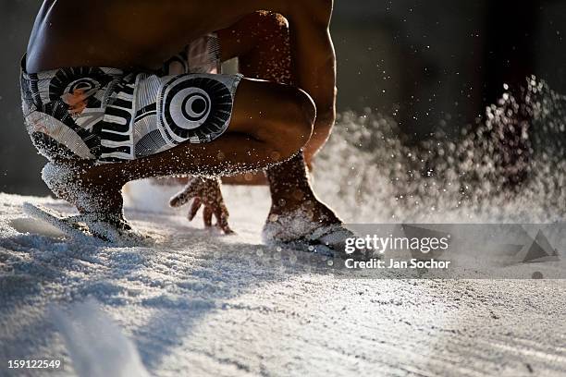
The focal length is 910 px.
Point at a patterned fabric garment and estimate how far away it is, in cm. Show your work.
Pixel: (129, 107)
Edge pixels: (26, 120), (235, 91)
Span in pixels = sqrt((235 - 26)^2 + (120 - 91)^2) = 211 px
Real span: about 42.0 cm
Depth = focal length * real span / span in pixels = 910 * 42.0 / 211 = 181.1 cm
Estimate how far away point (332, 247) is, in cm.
195.8
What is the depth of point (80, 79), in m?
1.82
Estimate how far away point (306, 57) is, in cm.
201.5
